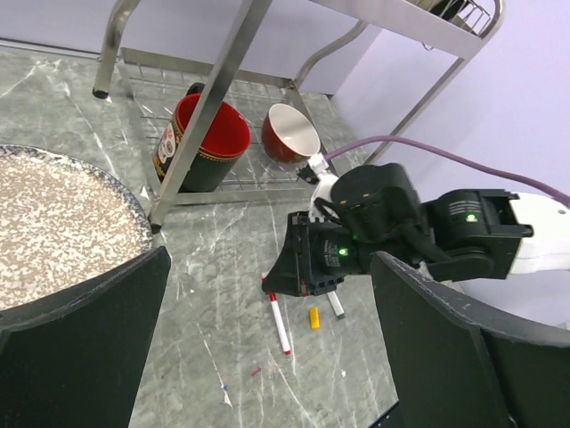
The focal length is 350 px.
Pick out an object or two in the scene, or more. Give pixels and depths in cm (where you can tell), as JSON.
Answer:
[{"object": "green-ended pen", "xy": [336, 306], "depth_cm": 55.1}, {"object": "red mug", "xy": [212, 134]}]

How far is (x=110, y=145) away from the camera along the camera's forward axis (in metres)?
0.52

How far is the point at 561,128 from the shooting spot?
650 millimetres

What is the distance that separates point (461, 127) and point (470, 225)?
0.56 metres

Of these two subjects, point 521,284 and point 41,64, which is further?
point 521,284

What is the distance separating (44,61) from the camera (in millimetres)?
550

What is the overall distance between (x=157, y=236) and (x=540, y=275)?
2.453 ft

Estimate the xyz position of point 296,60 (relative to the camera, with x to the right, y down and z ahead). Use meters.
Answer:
(0.030, -0.376, 0.837)

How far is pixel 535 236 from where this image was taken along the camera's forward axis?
0.29m

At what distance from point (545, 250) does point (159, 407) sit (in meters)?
0.40

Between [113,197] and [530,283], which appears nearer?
[113,197]

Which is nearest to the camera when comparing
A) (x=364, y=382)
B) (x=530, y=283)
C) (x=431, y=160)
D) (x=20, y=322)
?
(x=20, y=322)

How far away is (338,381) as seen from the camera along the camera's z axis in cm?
48.5

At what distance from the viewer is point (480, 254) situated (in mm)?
302

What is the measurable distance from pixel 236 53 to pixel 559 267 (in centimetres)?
34.4

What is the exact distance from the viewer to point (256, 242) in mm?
557

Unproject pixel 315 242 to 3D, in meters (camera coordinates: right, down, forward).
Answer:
(0.037, 0.030, 0.401)

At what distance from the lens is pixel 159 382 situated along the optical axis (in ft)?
1.23
